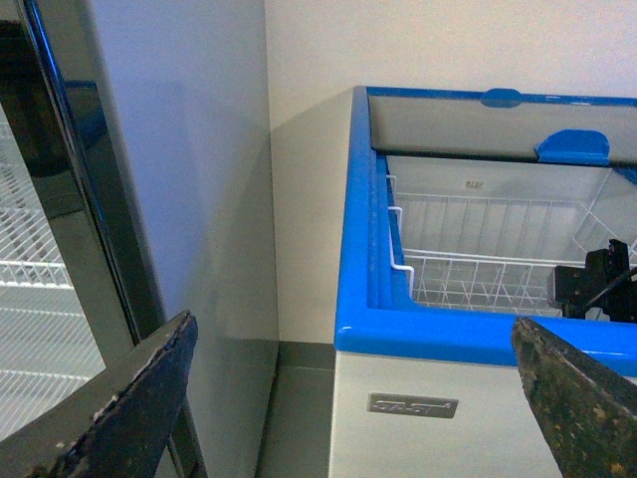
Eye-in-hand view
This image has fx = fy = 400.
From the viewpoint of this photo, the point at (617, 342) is 0.28 meters away.
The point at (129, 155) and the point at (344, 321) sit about 0.19 meters from each other.
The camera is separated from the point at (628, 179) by 0.66 meters.
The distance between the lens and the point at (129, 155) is 0.27 meters.
